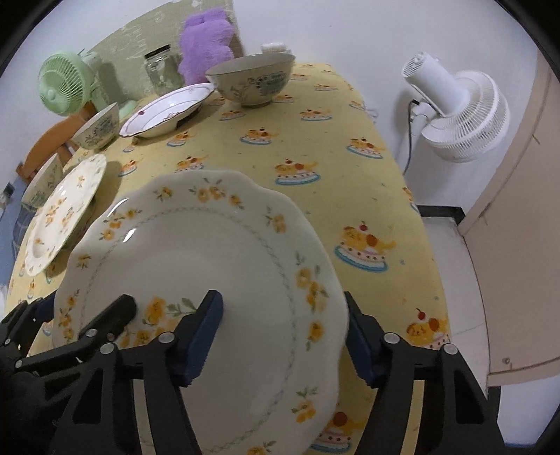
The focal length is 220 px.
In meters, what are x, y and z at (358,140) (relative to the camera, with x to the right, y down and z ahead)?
(0.086, -0.107, 0.203)

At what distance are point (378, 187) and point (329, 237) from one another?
0.068 metres

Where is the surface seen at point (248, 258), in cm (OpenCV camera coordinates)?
(-1.8, 1.1, 12.8)

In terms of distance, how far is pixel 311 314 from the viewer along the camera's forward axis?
0.316 ft

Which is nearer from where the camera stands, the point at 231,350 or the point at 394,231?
the point at 231,350

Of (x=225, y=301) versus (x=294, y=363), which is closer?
(x=294, y=363)

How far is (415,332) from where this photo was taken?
0.104 m

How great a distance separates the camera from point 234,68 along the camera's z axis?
255 mm

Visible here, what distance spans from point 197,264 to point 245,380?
0.260ft

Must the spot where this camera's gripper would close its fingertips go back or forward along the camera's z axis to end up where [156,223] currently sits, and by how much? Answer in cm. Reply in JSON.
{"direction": "forward", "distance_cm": 2.0}

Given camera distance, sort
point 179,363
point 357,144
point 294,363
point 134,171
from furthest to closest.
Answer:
point 134,171
point 357,144
point 294,363
point 179,363

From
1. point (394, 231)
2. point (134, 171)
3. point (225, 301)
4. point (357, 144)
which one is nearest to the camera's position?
point (225, 301)

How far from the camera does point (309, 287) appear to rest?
0.101 metres

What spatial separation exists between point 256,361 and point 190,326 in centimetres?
4.3

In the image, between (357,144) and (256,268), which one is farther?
(357,144)

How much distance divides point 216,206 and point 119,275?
0.099 meters

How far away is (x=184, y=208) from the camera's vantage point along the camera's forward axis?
14.8 centimetres

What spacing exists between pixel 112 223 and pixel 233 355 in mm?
143

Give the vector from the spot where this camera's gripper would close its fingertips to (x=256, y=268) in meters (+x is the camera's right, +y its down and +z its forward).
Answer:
(-0.014, -0.020, -0.005)

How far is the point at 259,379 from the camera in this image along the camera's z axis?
3.79 inches

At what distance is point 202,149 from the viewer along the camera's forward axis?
222 mm

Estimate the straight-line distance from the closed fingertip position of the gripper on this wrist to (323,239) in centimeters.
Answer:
5.0

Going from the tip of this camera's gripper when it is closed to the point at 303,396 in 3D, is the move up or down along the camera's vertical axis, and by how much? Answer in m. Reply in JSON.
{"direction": "down", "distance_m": 0.033}

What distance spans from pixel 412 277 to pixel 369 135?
6.58 inches

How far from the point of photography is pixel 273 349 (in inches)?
4.01

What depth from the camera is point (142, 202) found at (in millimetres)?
147

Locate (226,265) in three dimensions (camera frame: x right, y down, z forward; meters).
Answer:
(-0.032, 0.016, 0.131)
